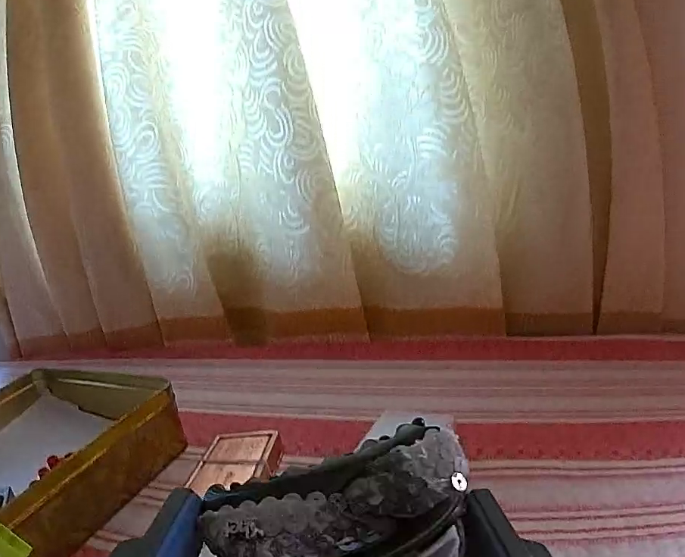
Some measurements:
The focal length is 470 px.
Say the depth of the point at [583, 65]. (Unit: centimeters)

Approx. 39.2 centimeters

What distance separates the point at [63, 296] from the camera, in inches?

Approx. 22.0 inches

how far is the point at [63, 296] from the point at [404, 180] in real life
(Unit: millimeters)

Approx. 466 millimeters

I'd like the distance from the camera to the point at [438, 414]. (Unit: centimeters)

Approx. 34.1 centimeters

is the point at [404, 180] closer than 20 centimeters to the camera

No

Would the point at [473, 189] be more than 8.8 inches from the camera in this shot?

Yes

